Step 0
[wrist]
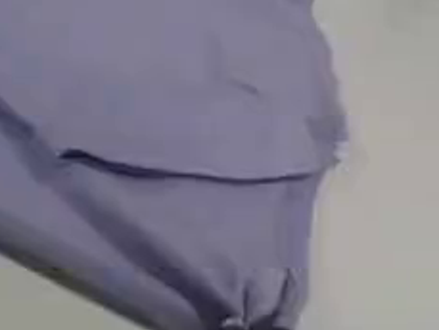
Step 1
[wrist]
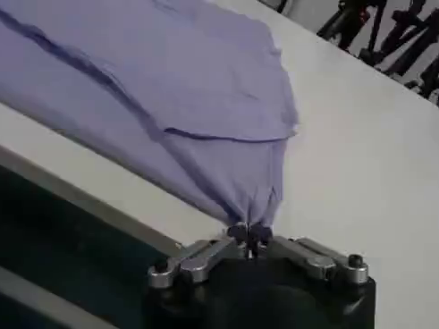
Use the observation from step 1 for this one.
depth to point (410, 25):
95cm
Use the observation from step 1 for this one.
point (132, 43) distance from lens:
34cm
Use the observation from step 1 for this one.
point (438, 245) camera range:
31cm
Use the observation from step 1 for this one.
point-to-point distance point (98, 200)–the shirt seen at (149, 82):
14cm
